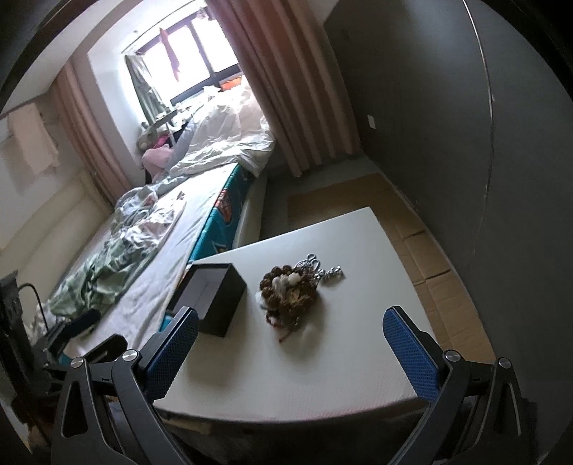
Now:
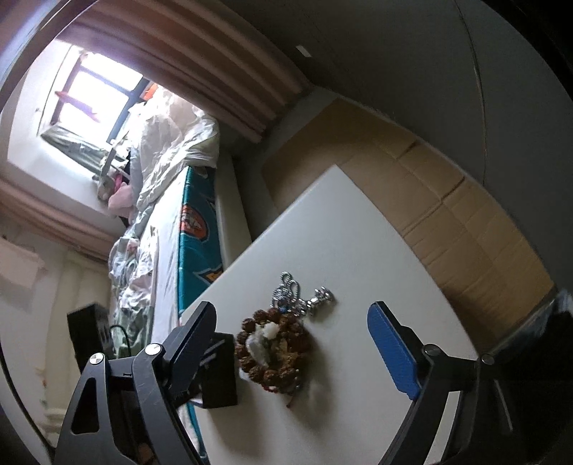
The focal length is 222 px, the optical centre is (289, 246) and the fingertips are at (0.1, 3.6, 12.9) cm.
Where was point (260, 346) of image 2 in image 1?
[282, 284]
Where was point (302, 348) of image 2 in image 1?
[312, 295]
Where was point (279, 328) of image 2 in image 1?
[300, 279]
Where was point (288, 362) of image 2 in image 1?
[299, 300]
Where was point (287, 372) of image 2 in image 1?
[299, 304]
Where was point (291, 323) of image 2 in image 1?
[309, 279]
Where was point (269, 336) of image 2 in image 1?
[291, 281]
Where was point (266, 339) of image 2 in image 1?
[288, 283]
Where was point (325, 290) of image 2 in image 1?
[339, 268]
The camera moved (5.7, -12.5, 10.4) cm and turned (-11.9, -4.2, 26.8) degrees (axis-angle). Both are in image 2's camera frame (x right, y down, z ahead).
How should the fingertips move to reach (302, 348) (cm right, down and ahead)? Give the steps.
In image 1: (312, 295)
Lens distortion: small
Corrected for the turn = (312, 295) rotated by (11.9, 4.2, -26.8) degrees = (337, 231)
Disparity in y = 231 − 348 = -117 px
Pixels from centre = 231 − 246 = -15 px
Depth = (focal length × move down − pixels from centre × move ahead) / disparity = (222 × (-12.5) − (-15) × 10.4) / (-117) = (-2775 − (-156)) / (-117) = -2619 / (-117) = 22.4 cm
Right of the camera ≈ 1.4 cm
Down from the camera ≈ 11.2 cm
From the fingertips = (right, down, depth) − fingertips = (1.4, 11.2, 22.4) − (0.1, 3.6, 12.9) = (1.3, 7.6, 9.5) cm
If I closed now, would that point be between the fingertips? no
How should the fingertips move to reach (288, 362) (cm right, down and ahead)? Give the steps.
In image 1: (299, 300)
Lens distortion: too large to triangulate
Estimated depth ≈ 20.5 cm
Right of the camera ≈ -0.1 cm
Down from the camera ≈ 11.9 cm
From the fingertips = (right, down, depth) − fingertips = (-0.1, 11.9, 20.5) − (0.1, 3.6, 12.9) = (-0.2, 8.3, 7.6) cm
If I closed now, would that point be between the fingertips? no
